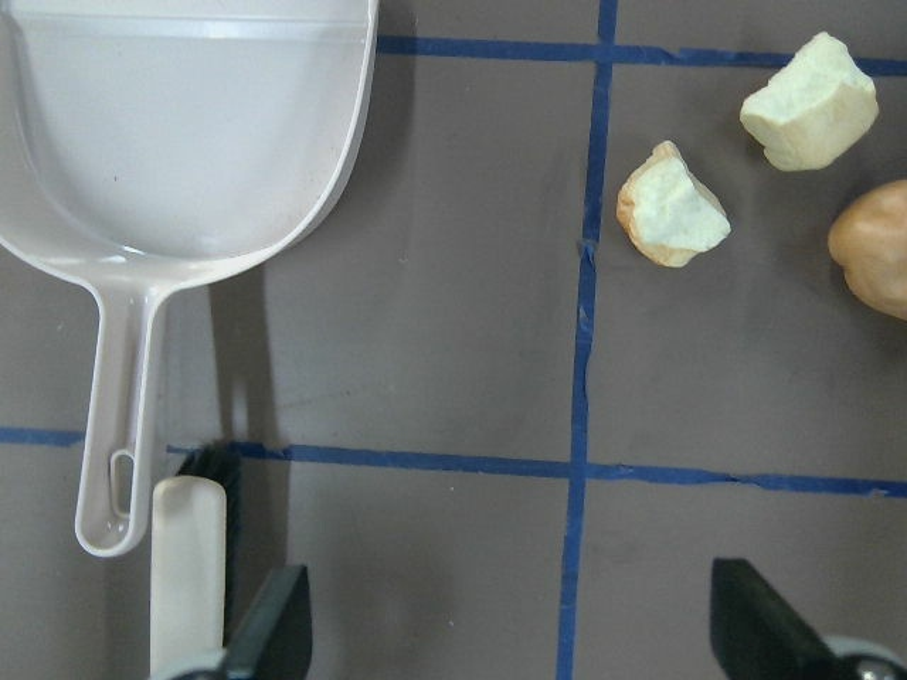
- the cream dustpan near (180,135) distance along gripper axis (cm): 23.8
- the cream dustpan near (180,135) left/right from fingers (cm; count right as positive): -17.2
- Cam-frame gripper up/down to face the cream dustpan near (180,135): up
